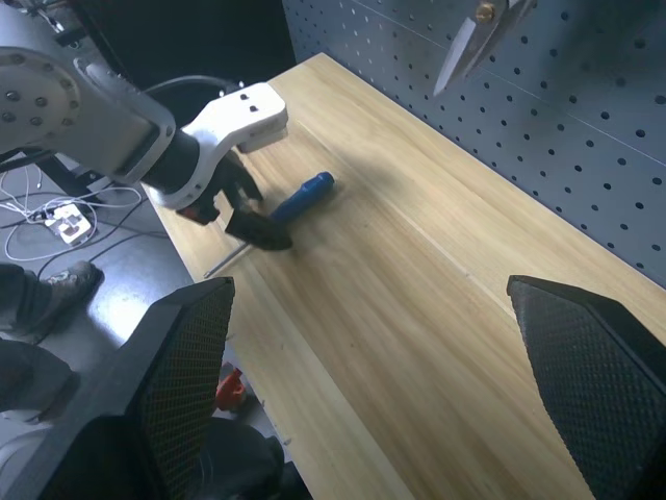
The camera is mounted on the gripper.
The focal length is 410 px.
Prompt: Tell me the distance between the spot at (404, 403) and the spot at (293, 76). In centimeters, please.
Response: ~42.4 centimetres

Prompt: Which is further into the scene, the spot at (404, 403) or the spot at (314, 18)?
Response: the spot at (314, 18)

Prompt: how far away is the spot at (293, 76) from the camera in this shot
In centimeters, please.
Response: ~53.1 centimetres

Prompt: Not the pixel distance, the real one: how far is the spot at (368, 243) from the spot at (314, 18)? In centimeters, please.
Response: ~33.7 centimetres

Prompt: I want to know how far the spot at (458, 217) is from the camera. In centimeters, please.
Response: ~36.3 centimetres

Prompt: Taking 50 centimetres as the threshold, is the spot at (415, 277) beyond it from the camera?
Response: no

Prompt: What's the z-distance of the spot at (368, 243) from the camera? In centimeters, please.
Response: ~36.6 centimetres

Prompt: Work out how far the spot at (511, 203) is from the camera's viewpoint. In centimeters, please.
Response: ~36.0 centimetres

